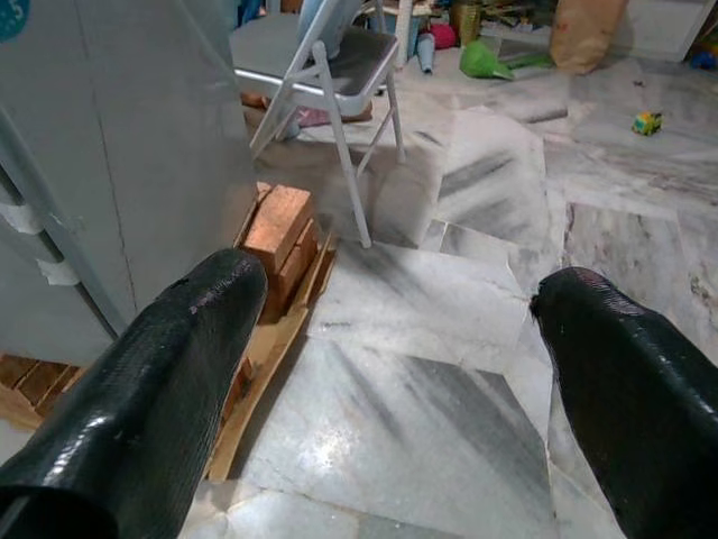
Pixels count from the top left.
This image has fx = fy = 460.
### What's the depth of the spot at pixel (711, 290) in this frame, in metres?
approximately 1.120 metres

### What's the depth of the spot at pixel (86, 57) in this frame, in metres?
approximately 0.441 metres

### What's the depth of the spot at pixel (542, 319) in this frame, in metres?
approximately 0.102 metres

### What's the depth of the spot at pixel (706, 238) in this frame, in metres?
approximately 1.249 metres

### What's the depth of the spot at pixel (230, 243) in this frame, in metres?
approximately 0.850 metres

